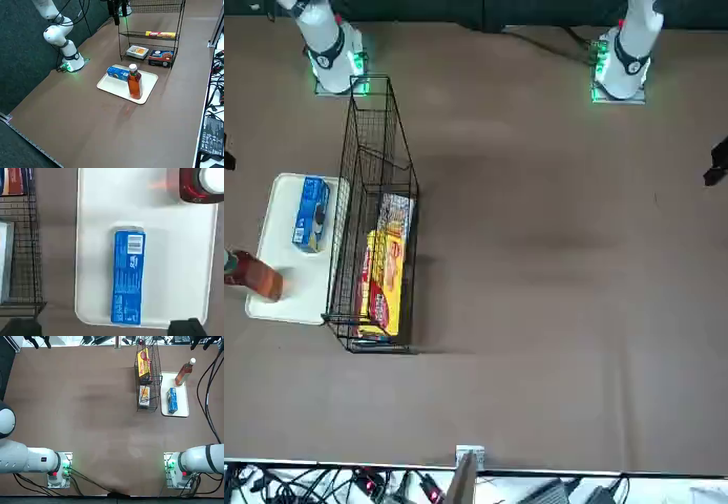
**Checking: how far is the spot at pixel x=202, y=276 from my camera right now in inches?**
23.4

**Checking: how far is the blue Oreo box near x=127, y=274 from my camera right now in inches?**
21.2

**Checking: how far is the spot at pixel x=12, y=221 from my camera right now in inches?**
22.9

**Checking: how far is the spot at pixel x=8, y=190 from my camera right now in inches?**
20.6

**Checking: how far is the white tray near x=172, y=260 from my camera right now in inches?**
23.2

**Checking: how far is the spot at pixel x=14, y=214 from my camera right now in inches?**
23.3

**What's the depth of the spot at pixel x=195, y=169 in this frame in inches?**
13.7

